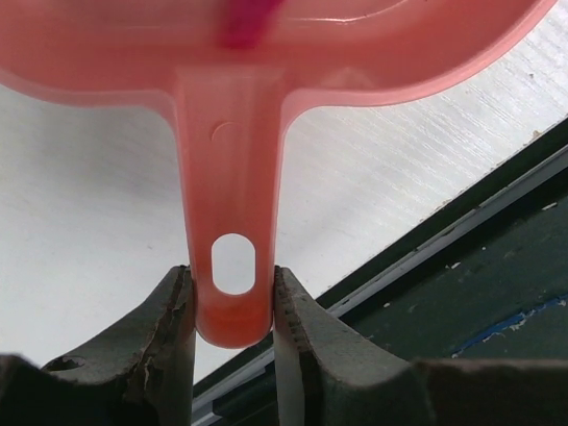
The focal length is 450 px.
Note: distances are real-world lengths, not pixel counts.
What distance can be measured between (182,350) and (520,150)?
133 mm

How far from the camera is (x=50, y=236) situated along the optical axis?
177 mm

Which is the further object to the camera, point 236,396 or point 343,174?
point 236,396

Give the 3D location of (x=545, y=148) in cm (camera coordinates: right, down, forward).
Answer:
(9.1, -2.2, 16.6)

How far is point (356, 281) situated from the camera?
0.216 metres

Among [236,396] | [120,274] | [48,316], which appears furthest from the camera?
[236,396]

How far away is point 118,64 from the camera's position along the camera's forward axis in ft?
0.368

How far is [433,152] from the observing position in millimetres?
161

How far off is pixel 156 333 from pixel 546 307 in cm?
21.6

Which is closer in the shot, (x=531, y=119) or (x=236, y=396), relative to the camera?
(x=531, y=119)

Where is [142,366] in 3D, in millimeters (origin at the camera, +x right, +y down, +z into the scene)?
(-22, 24, 68)

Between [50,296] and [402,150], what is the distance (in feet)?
0.559

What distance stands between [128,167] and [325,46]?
0.079 metres

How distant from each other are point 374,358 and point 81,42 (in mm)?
104

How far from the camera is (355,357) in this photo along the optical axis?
0.250 feet

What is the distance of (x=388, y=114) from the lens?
14.8 cm

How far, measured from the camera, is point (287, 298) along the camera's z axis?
0.364 feet

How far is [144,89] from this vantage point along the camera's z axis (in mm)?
107

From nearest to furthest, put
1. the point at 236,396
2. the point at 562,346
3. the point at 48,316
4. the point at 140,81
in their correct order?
the point at 140,81, the point at 48,316, the point at 562,346, the point at 236,396

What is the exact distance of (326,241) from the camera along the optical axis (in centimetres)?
19.0

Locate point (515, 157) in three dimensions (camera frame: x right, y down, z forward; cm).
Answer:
(8.1, -1.9, 16.6)

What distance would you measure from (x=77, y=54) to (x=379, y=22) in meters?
0.080

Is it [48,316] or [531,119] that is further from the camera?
[48,316]
